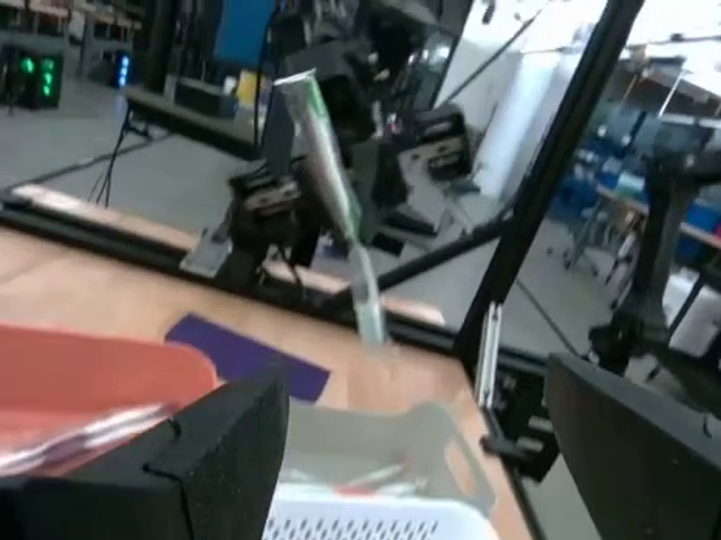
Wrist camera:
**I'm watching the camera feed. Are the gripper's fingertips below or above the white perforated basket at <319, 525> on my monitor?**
above

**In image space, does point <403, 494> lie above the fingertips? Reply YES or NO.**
NO

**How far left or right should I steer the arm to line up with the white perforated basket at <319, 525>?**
left by 0.044 metres

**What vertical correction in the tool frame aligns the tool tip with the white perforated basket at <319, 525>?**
down by 0.209 metres

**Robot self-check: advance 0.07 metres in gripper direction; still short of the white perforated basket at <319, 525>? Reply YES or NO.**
YES

